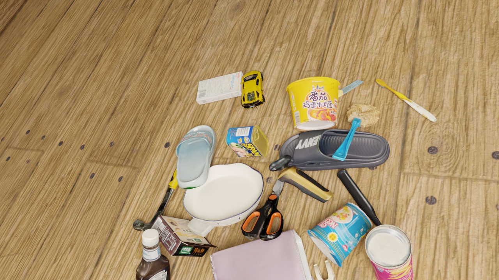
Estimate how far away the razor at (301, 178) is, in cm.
85.8
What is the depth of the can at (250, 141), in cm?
96.0
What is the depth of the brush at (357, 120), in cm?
83.0
